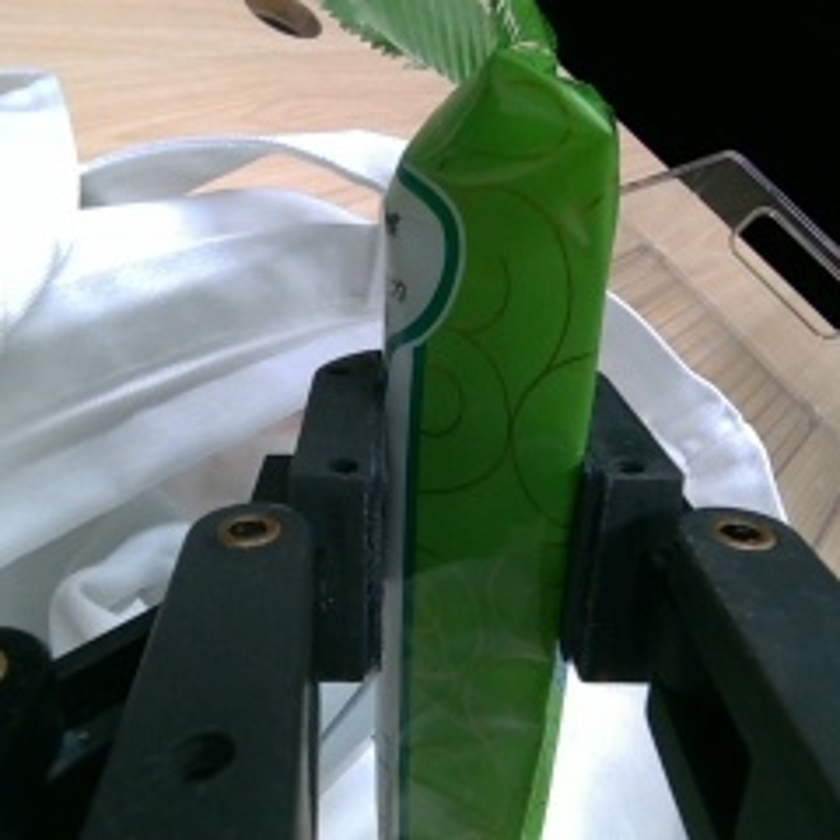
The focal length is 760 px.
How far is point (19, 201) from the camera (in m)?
0.17
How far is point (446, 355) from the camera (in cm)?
8.2
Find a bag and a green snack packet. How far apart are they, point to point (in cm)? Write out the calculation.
Bag: pixel (1, 449), depth ≈ 16.4 cm
Green snack packet: pixel (502, 201), depth ≈ 7.6 cm
Gap across the image ≈ 10.1 cm
Depth gap = 16.4 - 7.6 = 8.8 cm
Straight-line distance = sqrt(gap across the image^2 + depth gap^2) = sqrt(10.1^2 + 8.8^2) = 13.4 cm
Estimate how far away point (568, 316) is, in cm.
8.0
